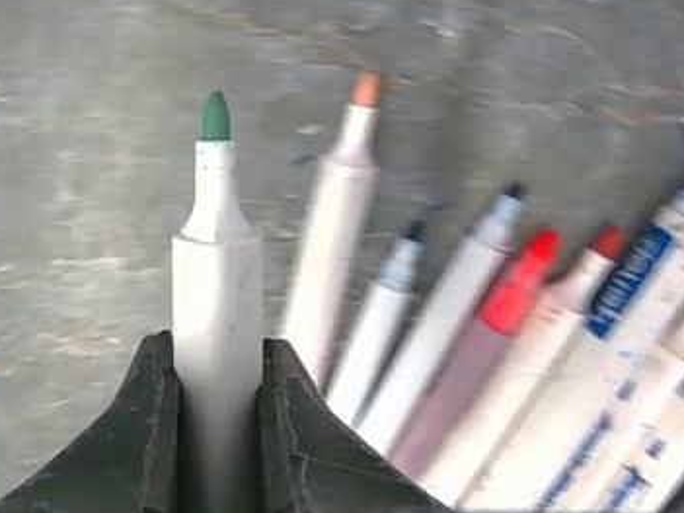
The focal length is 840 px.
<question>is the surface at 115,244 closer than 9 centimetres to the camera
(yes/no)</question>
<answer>No</answer>
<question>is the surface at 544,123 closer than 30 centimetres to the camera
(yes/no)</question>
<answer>Yes</answer>
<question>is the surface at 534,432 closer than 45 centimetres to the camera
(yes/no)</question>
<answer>Yes</answer>
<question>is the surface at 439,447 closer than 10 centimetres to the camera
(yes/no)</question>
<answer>No</answer>
